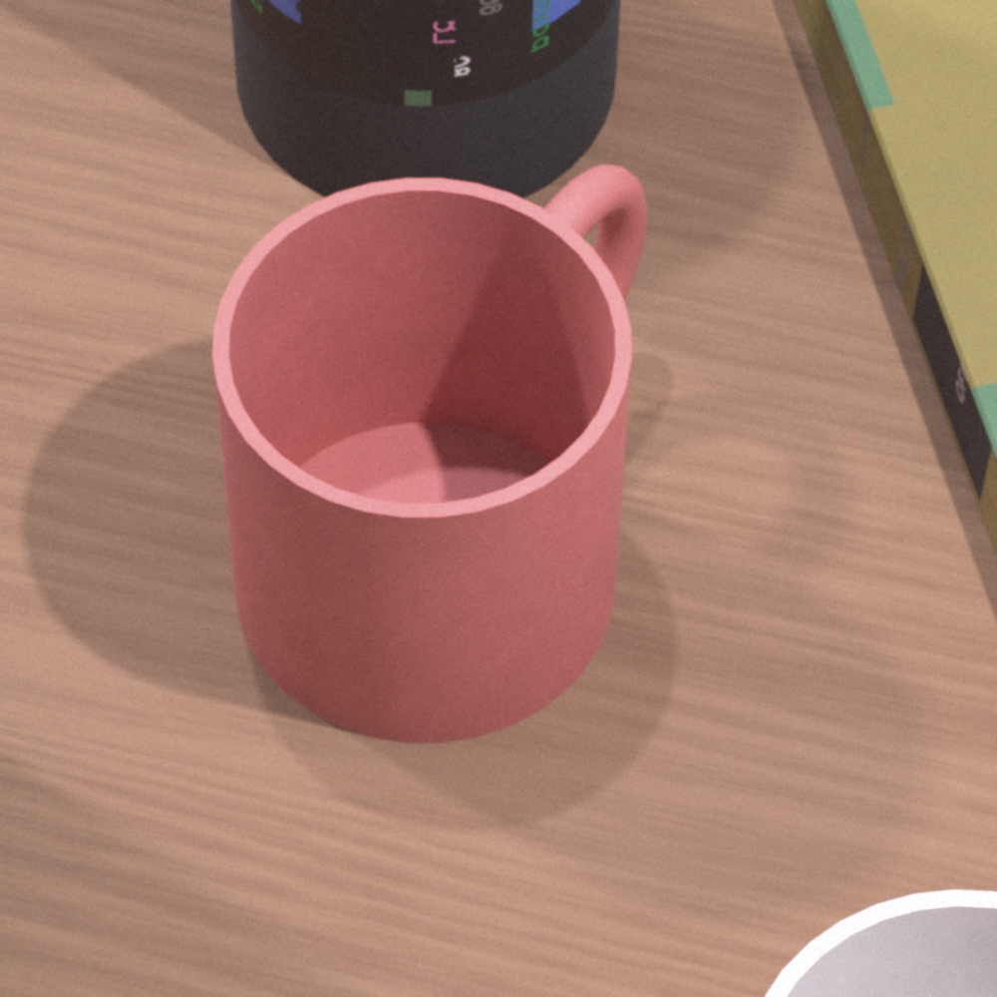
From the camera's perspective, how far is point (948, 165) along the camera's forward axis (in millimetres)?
804

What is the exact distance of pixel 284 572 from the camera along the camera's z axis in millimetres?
716

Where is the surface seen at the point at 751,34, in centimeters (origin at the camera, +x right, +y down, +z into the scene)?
(5.9, -10.8, 85.7)

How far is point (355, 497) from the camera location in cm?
68.3

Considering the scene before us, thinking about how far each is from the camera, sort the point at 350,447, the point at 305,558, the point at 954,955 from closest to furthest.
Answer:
the point at 954,955, the point at 305,558, the point at 350,447

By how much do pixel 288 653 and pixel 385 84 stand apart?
0.130 meters

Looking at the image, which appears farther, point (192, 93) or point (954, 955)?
point (192, 93)

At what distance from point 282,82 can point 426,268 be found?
3.25 inches

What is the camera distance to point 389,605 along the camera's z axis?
0.708 meters

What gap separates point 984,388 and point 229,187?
17.9cm

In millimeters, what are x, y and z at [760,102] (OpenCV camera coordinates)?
(60, -91, 846)

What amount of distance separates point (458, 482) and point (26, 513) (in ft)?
0.302

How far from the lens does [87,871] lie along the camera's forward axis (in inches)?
28.90

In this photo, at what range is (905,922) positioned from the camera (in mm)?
637

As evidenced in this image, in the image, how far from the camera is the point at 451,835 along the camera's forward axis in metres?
0.739

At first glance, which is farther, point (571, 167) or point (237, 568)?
point (571, 167)

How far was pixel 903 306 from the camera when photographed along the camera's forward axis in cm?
81.4
